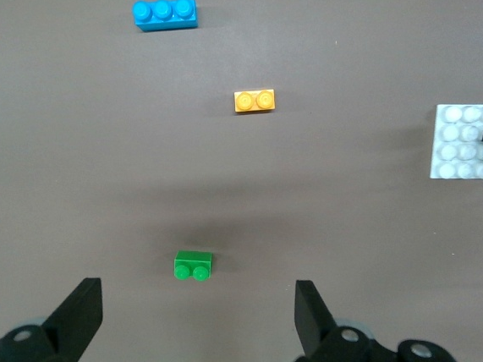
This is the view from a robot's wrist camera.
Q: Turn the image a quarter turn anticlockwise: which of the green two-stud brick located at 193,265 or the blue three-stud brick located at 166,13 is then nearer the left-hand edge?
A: the blue three-stud brick
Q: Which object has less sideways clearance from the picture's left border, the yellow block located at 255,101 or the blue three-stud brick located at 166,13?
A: the blue three-stud brick
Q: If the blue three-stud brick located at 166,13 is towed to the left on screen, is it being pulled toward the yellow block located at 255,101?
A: no
